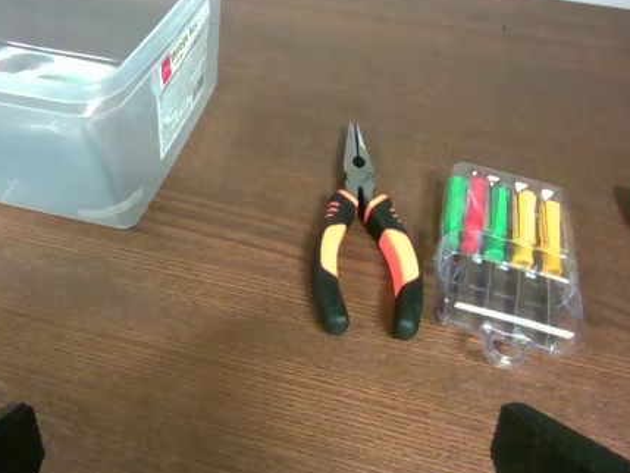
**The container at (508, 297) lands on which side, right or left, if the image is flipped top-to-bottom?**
right

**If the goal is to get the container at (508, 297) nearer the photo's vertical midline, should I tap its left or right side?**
right

